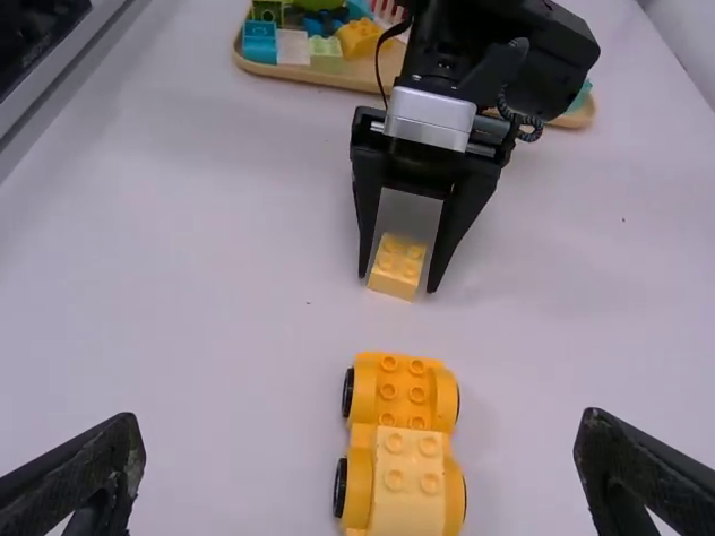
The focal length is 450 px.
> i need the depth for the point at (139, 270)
11.1 in
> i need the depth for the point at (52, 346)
9.6 in
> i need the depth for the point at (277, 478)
8.7 in
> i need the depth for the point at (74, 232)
11.5 in
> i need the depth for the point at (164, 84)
15.8 in
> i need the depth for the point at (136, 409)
9.1 in
